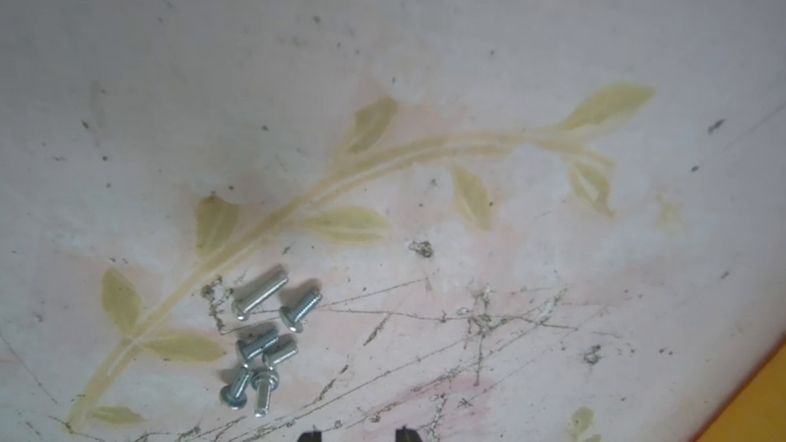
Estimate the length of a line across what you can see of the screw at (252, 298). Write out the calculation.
Physical size ≈ 2.5 cm
Opposite edges: (235, 314), (284, 271)
Size in pixels = √((284 − 235)² + (314 − 271)²) = 65 px
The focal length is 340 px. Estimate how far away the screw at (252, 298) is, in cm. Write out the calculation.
Depth = focal length × physical size / size in pixels = 340 × 2.5 / 65 = 13.1 cm
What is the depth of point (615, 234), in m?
0.13
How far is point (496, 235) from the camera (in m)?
0.12
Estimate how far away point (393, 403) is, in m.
0.17
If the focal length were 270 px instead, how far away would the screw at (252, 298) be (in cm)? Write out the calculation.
Depth = focal length × physical size / size in pixels = 270 × 2.5 / 65 = 10.4 cm
